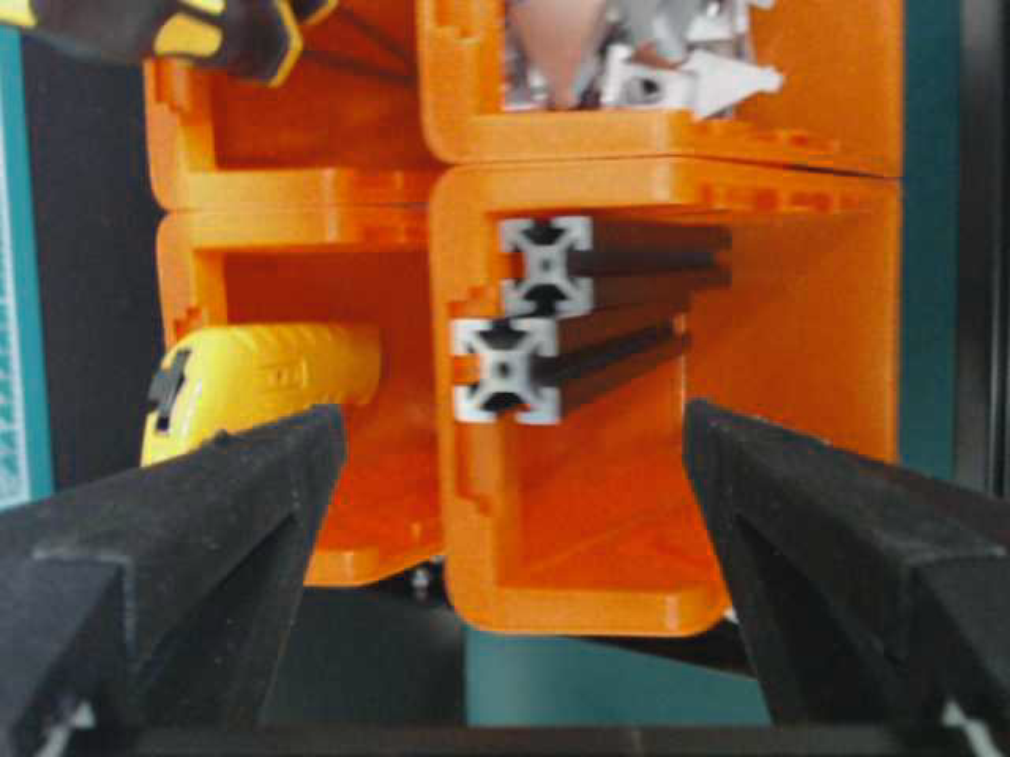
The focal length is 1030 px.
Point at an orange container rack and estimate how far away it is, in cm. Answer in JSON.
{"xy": [573, 519], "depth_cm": 28.1}
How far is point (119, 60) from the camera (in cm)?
22.8
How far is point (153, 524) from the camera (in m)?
0.095
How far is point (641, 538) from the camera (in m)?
0.265
